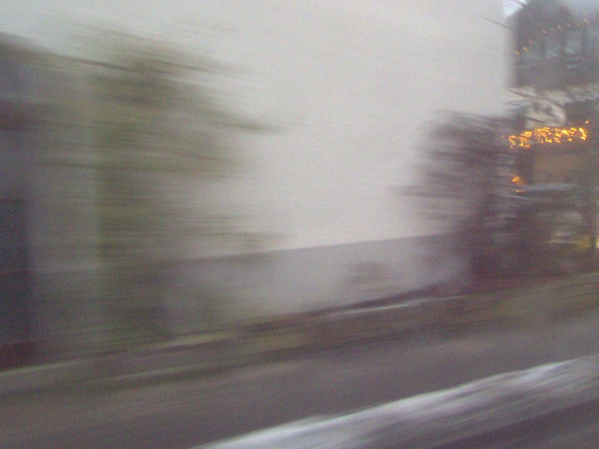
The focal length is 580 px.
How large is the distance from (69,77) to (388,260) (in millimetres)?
4051

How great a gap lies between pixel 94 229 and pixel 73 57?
4.39 feet

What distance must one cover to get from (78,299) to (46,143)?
4.12 feet

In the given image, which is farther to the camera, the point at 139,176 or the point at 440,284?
the point at 440,284

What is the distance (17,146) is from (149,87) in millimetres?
1162

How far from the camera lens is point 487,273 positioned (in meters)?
7.88

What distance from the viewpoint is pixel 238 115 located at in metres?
5.66

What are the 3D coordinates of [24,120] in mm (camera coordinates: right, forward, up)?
(-2168, 4920, 801)

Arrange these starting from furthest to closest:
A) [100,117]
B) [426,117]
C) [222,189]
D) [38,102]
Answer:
[426,117] → [222,189] → [38,102] → [100,117]

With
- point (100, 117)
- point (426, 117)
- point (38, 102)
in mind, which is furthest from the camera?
point (426, 117)

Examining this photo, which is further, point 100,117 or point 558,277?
point 558,277

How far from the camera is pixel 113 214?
16.1 feet

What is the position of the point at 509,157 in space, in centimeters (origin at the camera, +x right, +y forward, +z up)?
(332, 874, 102)

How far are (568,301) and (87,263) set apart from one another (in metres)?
6.11

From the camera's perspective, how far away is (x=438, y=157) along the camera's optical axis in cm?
771

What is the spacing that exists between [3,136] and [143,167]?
106 cm

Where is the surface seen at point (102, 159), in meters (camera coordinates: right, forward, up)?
(-1.54, 4.83, 0.50)

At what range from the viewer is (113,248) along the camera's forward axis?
517 cm

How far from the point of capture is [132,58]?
5.02 m

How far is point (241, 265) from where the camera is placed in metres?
5.95

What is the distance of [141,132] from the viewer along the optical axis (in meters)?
4.98

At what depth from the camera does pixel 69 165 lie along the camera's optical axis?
4937mm
